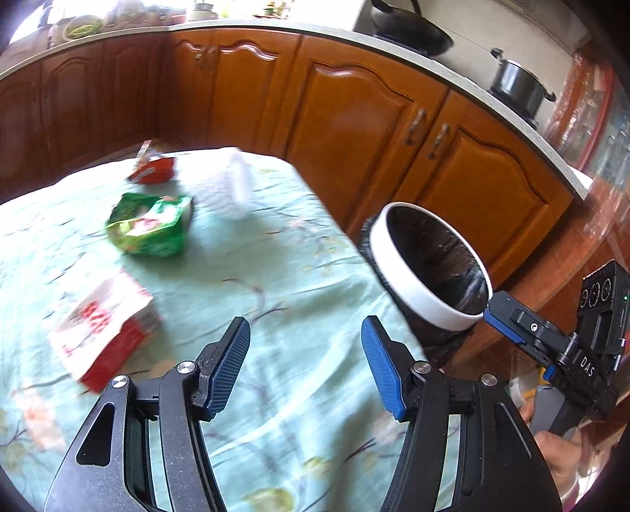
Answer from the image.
(1) From where this photo was taken, how far away is the crushed green packet in inches? Just the number.
Solution: 6.5
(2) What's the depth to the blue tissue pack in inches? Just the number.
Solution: Not in the image.
(3) What's the z-distance of pixel column 279, row 245 from the camera in inches? Just the number.
Solution: 9.5
(4) Locate the tabletop with one point.
Solution: column 284, row 276
